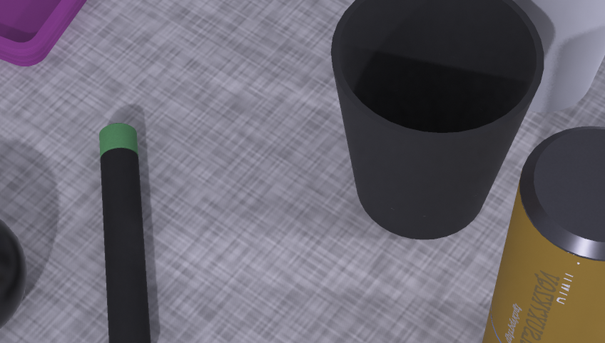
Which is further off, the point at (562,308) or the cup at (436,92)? cup at (436,92)
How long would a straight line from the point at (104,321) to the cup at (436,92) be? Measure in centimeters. 17.5
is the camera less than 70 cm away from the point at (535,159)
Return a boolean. True
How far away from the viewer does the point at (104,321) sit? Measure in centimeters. 56.7
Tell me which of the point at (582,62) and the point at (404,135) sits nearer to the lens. point at (404,135)
